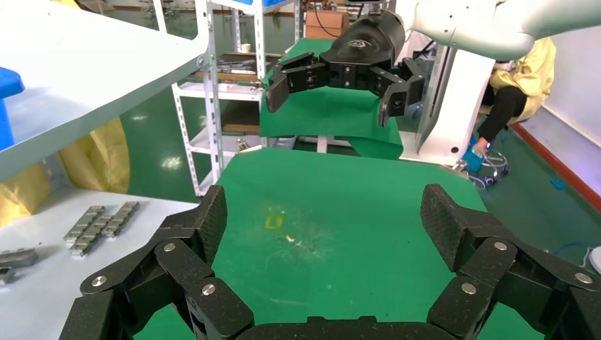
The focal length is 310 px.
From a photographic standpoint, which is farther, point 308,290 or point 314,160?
point 314,160

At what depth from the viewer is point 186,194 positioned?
81.48 inches

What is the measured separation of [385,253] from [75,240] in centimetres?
66.3

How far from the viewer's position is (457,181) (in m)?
0.787

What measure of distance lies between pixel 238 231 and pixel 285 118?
3.341 ft

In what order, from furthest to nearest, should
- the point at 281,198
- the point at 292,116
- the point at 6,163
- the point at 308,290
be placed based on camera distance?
1. the point at 292,116
2. the point at 281,198
3. the point at 308,290
4. the point at 6,163

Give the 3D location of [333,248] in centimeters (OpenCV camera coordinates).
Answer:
(5.9, 13.8, 57.0)

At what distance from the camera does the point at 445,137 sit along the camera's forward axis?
207.1 cm

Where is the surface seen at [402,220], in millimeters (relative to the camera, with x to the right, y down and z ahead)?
(211, 98, 645)

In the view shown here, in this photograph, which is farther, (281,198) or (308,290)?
(281,198)

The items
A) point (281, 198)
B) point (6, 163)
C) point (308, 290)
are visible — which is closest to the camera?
point (6, 163)

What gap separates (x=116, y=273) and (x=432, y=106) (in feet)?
7.424

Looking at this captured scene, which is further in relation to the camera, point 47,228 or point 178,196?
point 178,196

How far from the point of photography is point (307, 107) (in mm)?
1504

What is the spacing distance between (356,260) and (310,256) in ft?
0.273

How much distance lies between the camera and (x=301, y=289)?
491 mm

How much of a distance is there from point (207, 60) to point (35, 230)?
574 millimetres

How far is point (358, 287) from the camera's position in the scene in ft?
1.637

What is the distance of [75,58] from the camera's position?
0.512 metres

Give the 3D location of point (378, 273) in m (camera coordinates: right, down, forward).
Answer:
(0.133, 0.170, 0.527)

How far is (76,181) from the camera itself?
0.870m

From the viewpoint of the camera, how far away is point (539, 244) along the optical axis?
1970mm

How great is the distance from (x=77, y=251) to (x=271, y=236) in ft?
1.377
